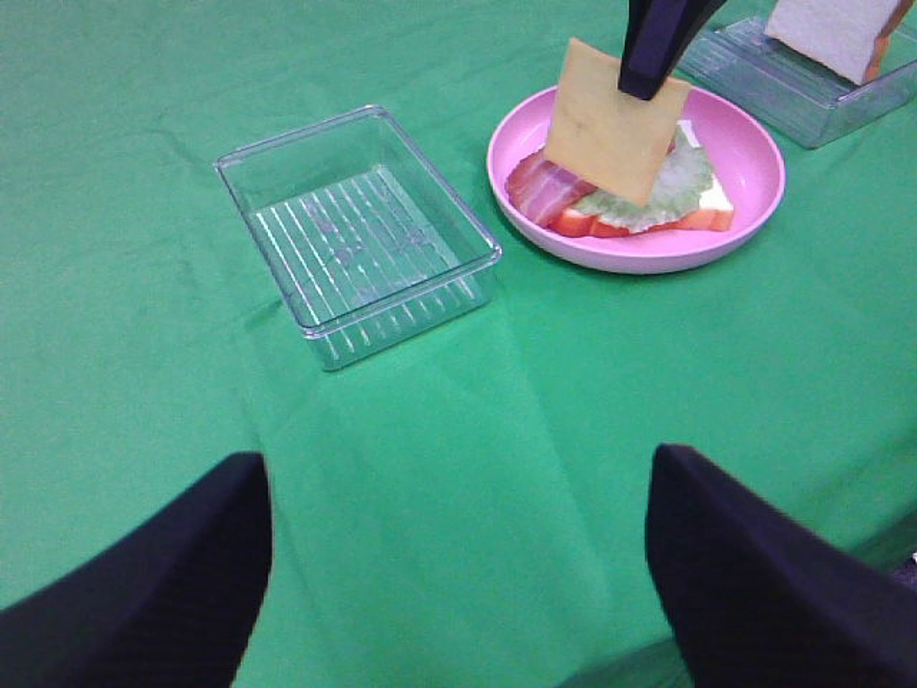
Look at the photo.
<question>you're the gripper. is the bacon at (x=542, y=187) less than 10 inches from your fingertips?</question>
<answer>nope</answer>
